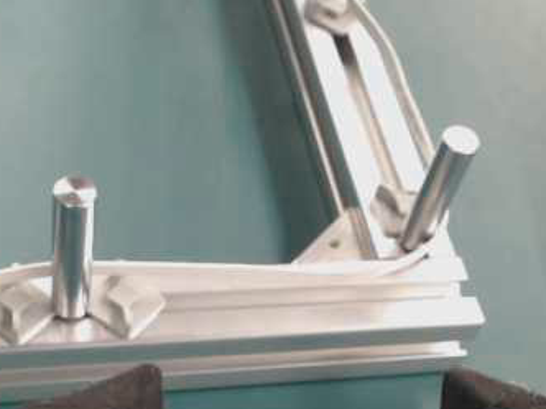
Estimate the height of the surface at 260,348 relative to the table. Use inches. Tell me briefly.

It's 0.8 in up.

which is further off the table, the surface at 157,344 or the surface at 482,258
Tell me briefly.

It's the surface at 157,344.

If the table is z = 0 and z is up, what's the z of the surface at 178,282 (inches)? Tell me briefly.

Its height is 1.2 in.

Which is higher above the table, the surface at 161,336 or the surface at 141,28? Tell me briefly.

It's the surface at 161,336.

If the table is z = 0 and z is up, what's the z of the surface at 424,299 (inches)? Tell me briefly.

Its height is 1.0 in.

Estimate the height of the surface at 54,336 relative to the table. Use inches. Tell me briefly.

It's 1.2 in up.

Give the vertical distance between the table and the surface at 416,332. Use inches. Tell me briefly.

Its height is 0.9 in.

